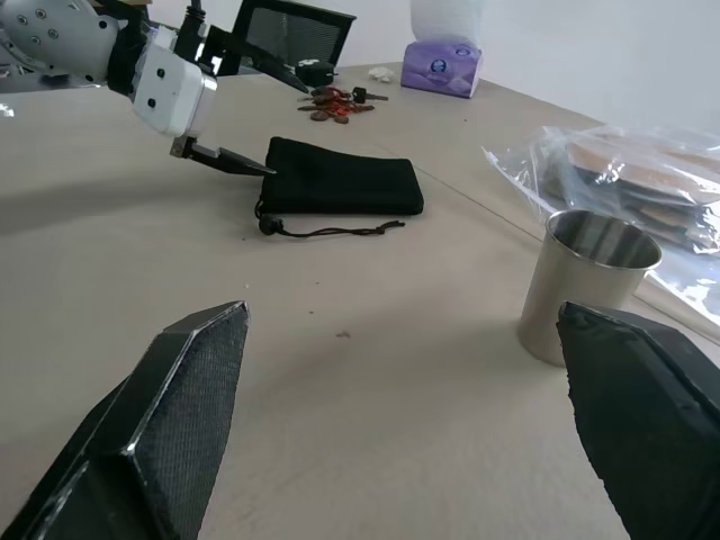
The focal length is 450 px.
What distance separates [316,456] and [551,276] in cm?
16.3

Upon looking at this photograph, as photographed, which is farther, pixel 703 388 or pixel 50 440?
pixel 50 440

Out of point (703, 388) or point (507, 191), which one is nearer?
point (703, 388)

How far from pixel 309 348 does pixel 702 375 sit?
0.219 meters

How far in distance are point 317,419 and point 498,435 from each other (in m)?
0.094

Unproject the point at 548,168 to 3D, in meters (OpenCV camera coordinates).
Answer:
(0.189, -0.100, 0.430)

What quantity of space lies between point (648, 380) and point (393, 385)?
18.8 centimetres

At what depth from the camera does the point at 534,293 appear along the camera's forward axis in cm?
27.1

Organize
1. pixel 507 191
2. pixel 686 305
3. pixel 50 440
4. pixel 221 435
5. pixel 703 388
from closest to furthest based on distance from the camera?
pixel 703 388, pixel 221 435, pixel 50 440, pixel 686 305, pixel 507 191

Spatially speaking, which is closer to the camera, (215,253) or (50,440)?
(50,440)

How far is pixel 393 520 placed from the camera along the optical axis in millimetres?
191

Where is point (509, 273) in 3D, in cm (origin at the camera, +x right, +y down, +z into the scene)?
(12.0, 0.3, 34.5)

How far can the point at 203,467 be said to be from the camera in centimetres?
7.5

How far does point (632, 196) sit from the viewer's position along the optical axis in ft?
1.376

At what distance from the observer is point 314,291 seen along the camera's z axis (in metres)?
0.308

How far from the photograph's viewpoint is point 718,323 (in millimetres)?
308

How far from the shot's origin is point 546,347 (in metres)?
0.272

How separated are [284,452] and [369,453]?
0.041 metres

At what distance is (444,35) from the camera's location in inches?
28.39

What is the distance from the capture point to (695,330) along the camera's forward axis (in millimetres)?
304

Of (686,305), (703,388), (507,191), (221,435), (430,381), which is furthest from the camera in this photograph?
(507,191)

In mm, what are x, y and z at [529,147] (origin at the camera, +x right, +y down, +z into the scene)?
(176, -123, 444)

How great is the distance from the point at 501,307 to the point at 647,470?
25.0 cm
